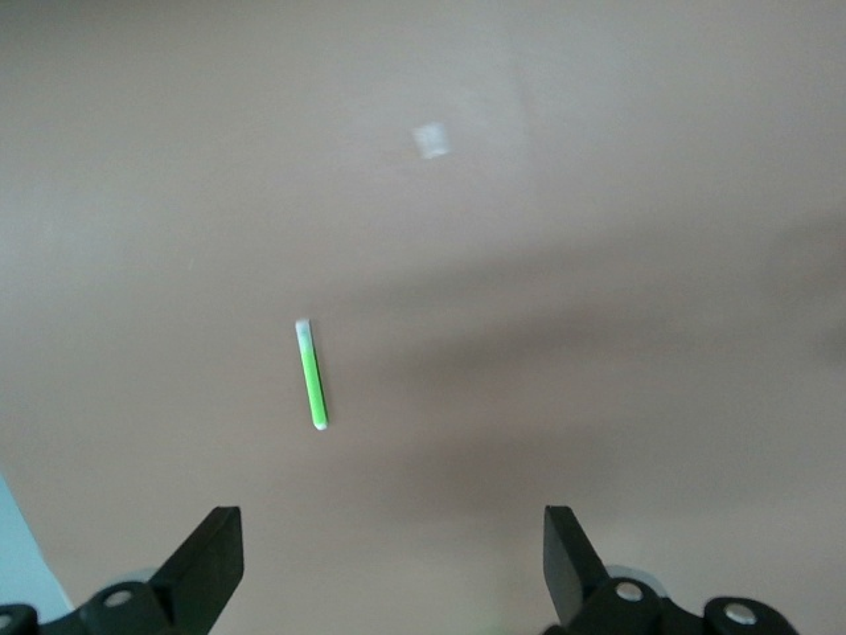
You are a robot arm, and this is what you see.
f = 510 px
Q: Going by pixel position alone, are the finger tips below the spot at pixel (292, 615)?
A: No.
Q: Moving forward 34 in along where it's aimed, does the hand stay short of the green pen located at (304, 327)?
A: no
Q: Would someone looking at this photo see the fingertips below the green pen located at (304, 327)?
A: Yes.
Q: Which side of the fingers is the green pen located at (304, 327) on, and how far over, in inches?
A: My estimate is 5.1 in left.
